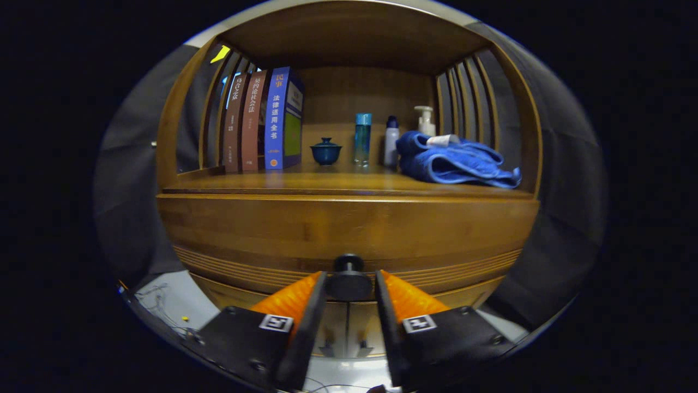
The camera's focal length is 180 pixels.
[request] dist the point at (305, 147) to the drawer knob at (349, 277)? In centimeters, please. A rough figure will do. Format: JSON
[reply] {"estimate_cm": 42}
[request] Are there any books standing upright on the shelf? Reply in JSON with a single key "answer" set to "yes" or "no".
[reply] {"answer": "yes"}
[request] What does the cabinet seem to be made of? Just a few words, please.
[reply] Brown wood
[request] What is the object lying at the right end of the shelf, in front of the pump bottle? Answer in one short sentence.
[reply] It is a crumpled blue towel.
